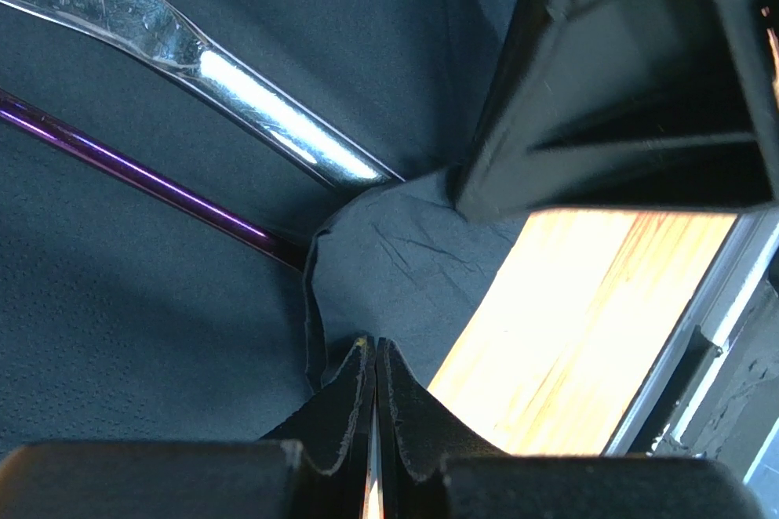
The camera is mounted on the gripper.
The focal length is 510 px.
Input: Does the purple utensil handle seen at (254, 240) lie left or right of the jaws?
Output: With the gripper as reference, the purple utensil handle seen at (254, 240) sits to the left.
